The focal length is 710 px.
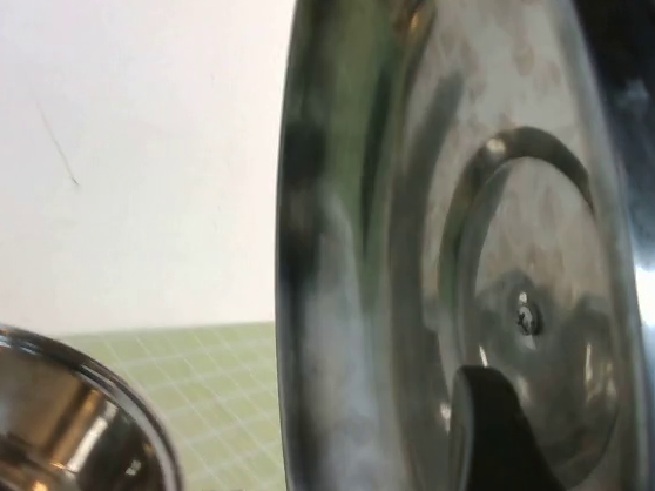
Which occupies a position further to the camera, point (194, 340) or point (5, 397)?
point (194, 340)

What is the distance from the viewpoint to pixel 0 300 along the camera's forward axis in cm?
67.2

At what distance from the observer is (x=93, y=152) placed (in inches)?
25.49

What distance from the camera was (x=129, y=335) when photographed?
798mm

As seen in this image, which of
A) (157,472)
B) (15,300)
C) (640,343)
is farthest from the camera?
(15,300)

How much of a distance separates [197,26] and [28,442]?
1.243 ft

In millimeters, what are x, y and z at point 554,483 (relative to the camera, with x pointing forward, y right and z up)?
(80, 25, -26)

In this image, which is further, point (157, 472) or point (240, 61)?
point (240, 61)

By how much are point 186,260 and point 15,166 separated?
24.8cm

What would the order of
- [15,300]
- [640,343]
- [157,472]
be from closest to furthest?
[640,343], [157,472], [15,300]

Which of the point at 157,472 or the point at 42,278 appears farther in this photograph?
the point at 42,278

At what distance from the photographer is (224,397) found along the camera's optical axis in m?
0.796

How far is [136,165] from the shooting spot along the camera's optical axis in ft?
2.251

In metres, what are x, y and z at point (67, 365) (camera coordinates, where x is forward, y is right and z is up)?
(0.545, -0.200, -0.093)

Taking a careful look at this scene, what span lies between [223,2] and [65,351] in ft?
1.105

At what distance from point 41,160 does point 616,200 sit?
0.604 meters

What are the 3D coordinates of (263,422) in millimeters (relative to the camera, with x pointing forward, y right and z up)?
(795, -72, -198)

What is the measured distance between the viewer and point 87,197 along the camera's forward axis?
67.1cm

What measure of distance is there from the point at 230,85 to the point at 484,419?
0.653 metres

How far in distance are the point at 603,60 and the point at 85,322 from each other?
0.740m

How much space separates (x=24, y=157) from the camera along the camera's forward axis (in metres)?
0.602

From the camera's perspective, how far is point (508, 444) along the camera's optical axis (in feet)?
0.285

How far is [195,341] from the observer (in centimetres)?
86.3
